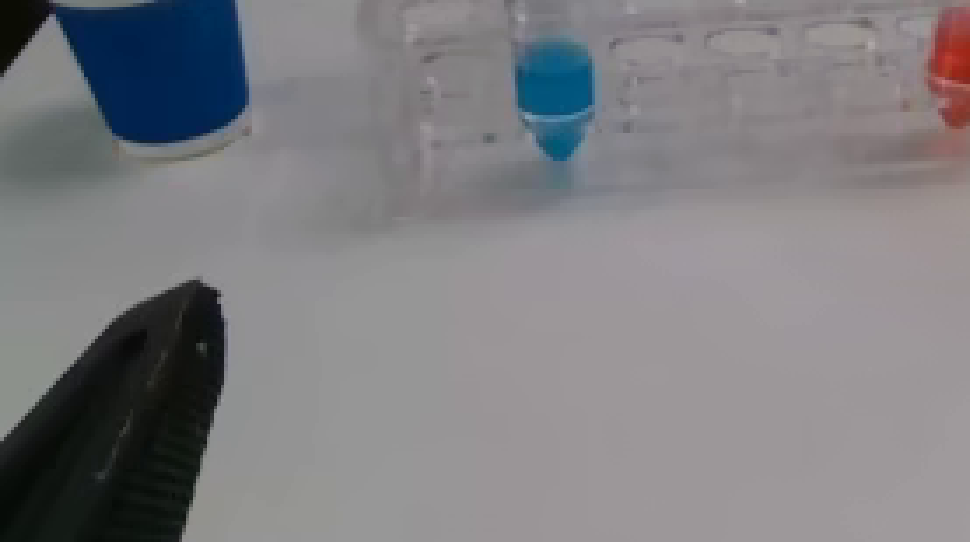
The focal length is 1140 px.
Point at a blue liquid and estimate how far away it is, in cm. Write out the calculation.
Pixel: (555, 89)
Endpoints: (555, 40), (555, 159)
Size in the image = 159 - 40 = 119 px
True size ≈ 4.2 cm
Depth = focal length * true size / size in the image = 1140 * 4.2 / 119 = 40.2 cm
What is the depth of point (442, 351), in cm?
35.7
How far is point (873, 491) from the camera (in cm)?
29.9
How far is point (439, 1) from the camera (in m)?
0.399
